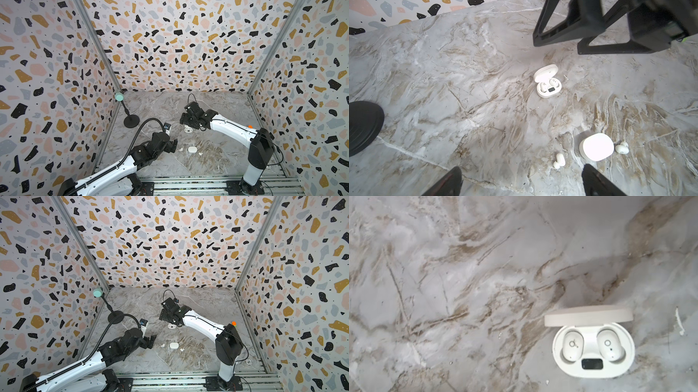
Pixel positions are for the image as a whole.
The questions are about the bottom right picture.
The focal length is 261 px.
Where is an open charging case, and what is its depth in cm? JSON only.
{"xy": [610, 371], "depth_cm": 19.5}
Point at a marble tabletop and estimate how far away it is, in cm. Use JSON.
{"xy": [450, 238], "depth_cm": 27.6}
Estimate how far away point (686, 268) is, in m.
0.189
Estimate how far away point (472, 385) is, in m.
0.266
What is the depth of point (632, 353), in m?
0.189
